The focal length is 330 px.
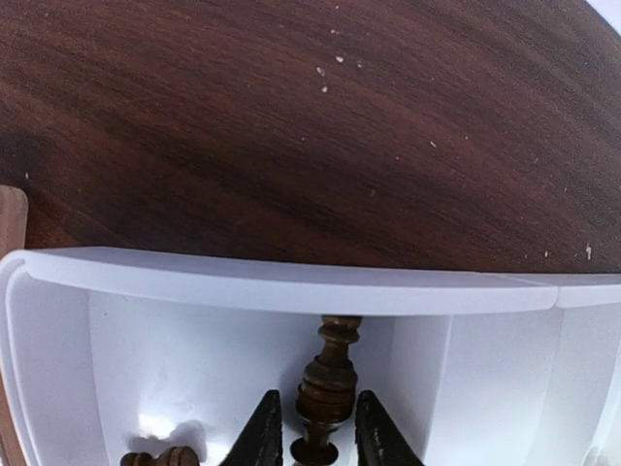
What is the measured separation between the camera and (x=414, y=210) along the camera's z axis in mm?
104

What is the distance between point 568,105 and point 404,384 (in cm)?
14.5

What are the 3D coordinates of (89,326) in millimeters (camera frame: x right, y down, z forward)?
(-72, 31, 85)

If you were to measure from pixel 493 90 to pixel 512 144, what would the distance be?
0.075 ft

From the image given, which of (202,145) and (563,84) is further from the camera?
(563,84)

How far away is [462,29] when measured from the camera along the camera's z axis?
11.0 cm

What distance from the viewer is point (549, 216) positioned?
11.3 cm

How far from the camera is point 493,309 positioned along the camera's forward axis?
0.064m

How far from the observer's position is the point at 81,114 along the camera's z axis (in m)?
0.090

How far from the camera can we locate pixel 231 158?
97 mm

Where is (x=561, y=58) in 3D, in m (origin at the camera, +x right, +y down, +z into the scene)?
(0.124, -0.086, 0.118)

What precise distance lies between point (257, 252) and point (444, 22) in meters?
0.115

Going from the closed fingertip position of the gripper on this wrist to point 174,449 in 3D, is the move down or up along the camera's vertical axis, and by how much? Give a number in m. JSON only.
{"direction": "down", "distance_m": 0.018}

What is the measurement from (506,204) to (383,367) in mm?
74

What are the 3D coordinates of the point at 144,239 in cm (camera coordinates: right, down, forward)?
(-5.3, 0.3, 9.3)

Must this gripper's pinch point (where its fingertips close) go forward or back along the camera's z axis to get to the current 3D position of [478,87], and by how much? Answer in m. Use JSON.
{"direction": "forward", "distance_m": 0.017}

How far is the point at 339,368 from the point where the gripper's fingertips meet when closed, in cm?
2.0

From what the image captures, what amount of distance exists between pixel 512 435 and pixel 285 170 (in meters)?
0.142

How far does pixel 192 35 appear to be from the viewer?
0.096 m

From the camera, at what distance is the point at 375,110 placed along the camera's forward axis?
0.103 meters

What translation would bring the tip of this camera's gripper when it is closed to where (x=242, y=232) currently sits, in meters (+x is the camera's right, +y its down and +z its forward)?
(-0.024, -0.054, 0.005)

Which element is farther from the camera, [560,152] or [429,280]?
[560,152]

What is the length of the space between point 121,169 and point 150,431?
0.289 feet

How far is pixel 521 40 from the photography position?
114 millimetres

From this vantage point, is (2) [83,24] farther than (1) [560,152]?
No
